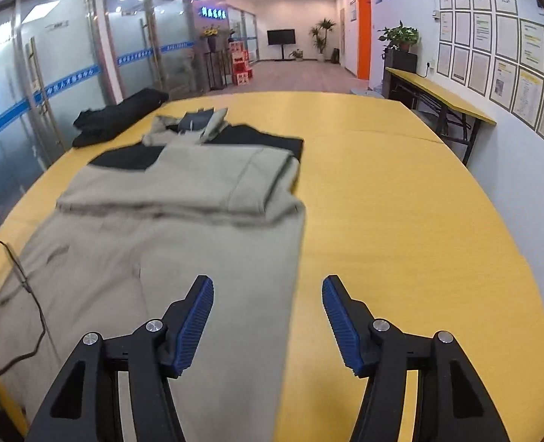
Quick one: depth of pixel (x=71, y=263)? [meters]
0.259 meters.

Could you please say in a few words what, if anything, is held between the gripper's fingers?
Nothing, it's empty.

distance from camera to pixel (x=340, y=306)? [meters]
0.087 meters.

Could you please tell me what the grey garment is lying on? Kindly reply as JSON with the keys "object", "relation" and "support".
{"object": "grey garment", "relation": "on", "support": "yellow tabletop"}

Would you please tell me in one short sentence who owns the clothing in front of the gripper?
I can't tell from the photo who owns it.

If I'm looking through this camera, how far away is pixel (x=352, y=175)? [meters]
0.374 meters.

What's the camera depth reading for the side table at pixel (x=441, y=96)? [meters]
1.002 meters.

